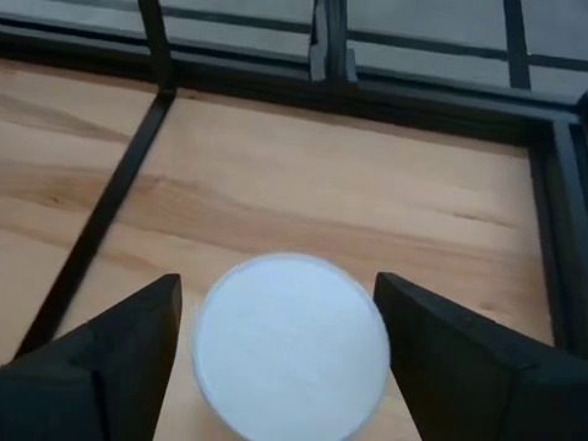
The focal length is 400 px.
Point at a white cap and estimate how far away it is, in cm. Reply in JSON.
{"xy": [290, 354], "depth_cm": 8.0}
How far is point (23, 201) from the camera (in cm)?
19.7
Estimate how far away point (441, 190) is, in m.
0.192
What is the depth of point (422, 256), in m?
0.173
